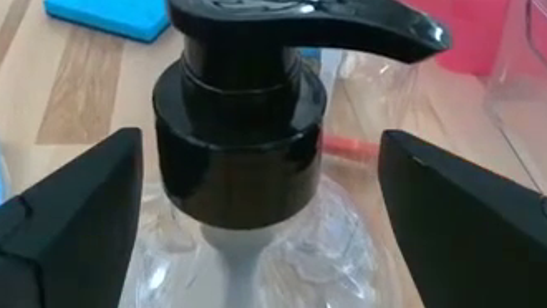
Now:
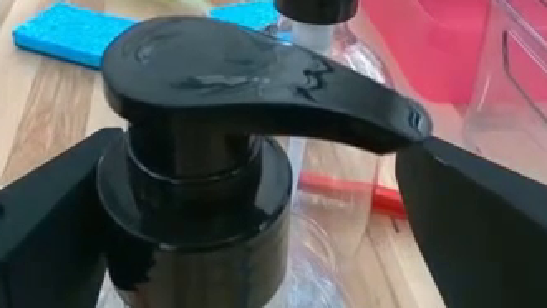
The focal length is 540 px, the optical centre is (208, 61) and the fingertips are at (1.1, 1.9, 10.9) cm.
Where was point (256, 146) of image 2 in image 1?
[298, 70]
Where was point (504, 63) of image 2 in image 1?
[527, 33]
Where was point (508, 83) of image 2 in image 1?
[530, 52]
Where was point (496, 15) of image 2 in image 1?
out of view
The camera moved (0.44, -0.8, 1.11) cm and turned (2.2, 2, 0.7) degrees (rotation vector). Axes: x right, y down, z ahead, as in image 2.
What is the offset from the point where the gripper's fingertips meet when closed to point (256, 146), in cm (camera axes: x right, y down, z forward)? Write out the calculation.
In image 1: (298, 70)
Lens distortion: small
With the camera's turn undone = (298, 70) rotated by (-2.2, -2, -0.7) degrees = (279, 90)
Parallax in y = 90 − 146 = -56 px
Pixels from centre = 90 − 61 = 29 px
Depth = (focal length × move down − pixels from centre × move ahead) ÷ parallax = (540 × (-0.8) − 29 × 1.11) ÷ (-56) = (-432 − 32.19) ÷ (-56) = -464.19 ÷ (-56) = 8.3 cm
Right of the camera = (x − centre x) × depth ÷ focal length = (256 − 208) × 8.3 ÷ 540 = 0.7 cm
Down from the camera = (y − centre y) × depth ÷ focal length = (146 − 61) × 8.3 ÷ 540 = 1.3 cm
From the fingertips = (right, down, depth) − fingertips = (0.7, 1.3, 8.3) − (1.1, 1.9, 10.9) = (-0.4, -0.6, -2.6) cm
Would the fingertips close on that exact spot? maybe
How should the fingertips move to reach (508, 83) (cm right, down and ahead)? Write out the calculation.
In image 1: (530, 52)
Lens distortion: small
With the camera's turn undone = (530, 52) rotated by (-2.2, -2, -0.7) degrees = (505, 69)
Parallax in y = 69 − 83 = -14 px
Pixels from centre = 69 − 61 = 8 px
Depth = (focal length × move down − pixels from centre × move ahead) ÷ parallax = (540 × (-0.8) − 8 × 1.11) ÷ (-14) = (-432 − 8.88) ÷ (-14) = -440.88 ÷ (-14) = 31.5 cm
Right of the camera ≈ 17.7 cm
Down from the camera ≈ 1.3 cm
From the fingertips = (right, down, depth) − fingertips = (17.7, 1.3, 31.5) − (1.1, 1.9, 10.9) = (16.6, -0.6, 20.6) cm
Would the fingertips close on that exact spot? no
